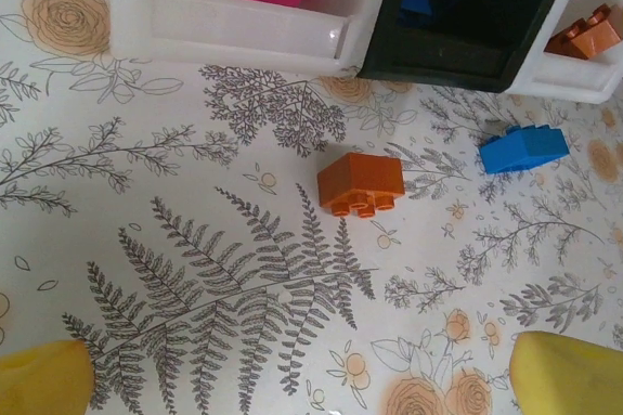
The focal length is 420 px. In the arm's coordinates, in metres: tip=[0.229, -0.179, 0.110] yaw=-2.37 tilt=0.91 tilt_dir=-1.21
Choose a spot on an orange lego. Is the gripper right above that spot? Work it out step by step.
Orange lego: at (360, 183)
Where the gripper would land: (194, 359)
Offset right in the image ≈ 0.064 m
Offset up in the image ≈ 0.076 m
Image right, in the arm's axes = (cos(yaw), sin(yaw)) = (cos(-2.37), sin(-2.37)) = (-0.717, -0.697)
Image up, in the arm's axes = (-sin(yaw), cos(yaw)) = (0.697, -0.717)
Move = offset right * image right + offset up * image up = 0.064 * (-0.717, -0.697) + 0.076 * (0.697, -0.717) = (0.007, -0.099) m
Target = tip + move = (0.229, -0.179) + (0.007, -0.099) = (0.236, -0.278) m
Length of the move = sqrt(0.007^2 + (-0.099)^2) = 0.099 m
Lined up (within 0.02 m)? 0.099 >= 0.02, so no
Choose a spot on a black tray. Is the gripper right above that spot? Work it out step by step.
Black tray: at (451, 55)
Where the gripper would land: (194, 359)
Offset right in the image ≈ 0.126 m
Offset up in the image ≈ 0.162 m
Image right, in the arm's axes = (cos(yaw), sin(yaw)) = (cos(-2.37), sin(-2.37)) = (-0.717, -0.697)
Image up, in the arm's axes = (-sin(yaw), cos(yaw)) = (0.697, -0.717)
Move = offset right * image right + offset up * image up = 0.126 * (-0.717, -0.697) + 0.162 * (0.697, -0.717) = (0.023, -0.204) m
Target = tip + move = (0.229, -0.179) + (0.023, -0.204) = (0.252, -0.383) m
Length of the move = sqrt(0.023^2 + (-0.204)^2) = 0.205 m
Lined up (within 0.02 m)? 0.205 >= 0.02, so no
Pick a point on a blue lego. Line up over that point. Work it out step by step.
Blue lego: at (526, 148)
Where the gripper would land: (194, 359)
Offset right in the image ≈ 0.190 m
Offset up in the image ≈ 0.121 m
Image right, in the arm's axes = (cos(yaw), sin(yaw)) = (cos(-2.37), sin(-2.37)) = (-0.717, -0.697)
Image up, in the arm's axes = (-sin(yaw), cos(yaw)) = (0.697, -0.717)
Move = offset right * image right + offset up * image up = 0.190 * (-0.717, -0.697) + 0.121 * (0.697, -0.717) = (-0.052, -0.219) m
Target = tip + move = (0.229, -0.179) + (-0.052, -0.219) = (0.177, -0.398) m
Length of the move = sqrt((-0.052)^2 + (-0.219)^2) = 0.225 m
Lined up already (within 0.02 m)? 0.225 >= 0.02, so no
